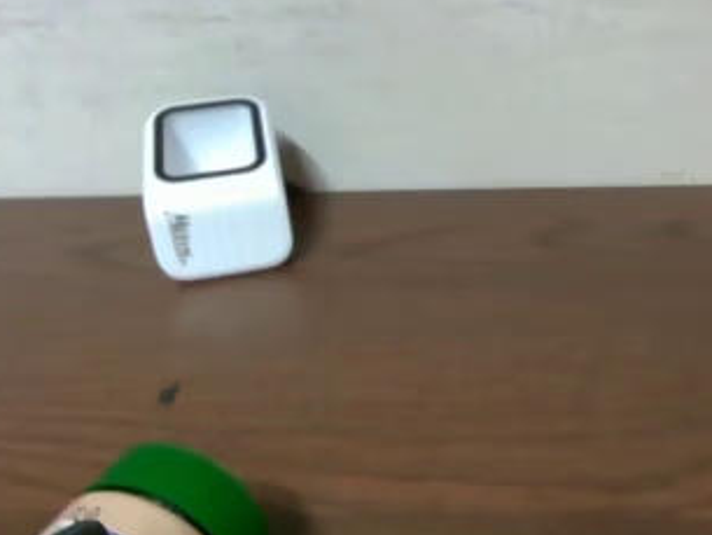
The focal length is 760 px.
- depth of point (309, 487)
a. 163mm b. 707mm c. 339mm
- c
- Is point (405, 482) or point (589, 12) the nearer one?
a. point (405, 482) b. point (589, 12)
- a
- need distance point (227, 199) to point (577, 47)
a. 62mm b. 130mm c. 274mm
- c
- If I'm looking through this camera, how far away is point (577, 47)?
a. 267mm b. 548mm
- b
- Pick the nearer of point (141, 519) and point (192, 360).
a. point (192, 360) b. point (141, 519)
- b
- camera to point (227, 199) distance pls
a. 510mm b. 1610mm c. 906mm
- a
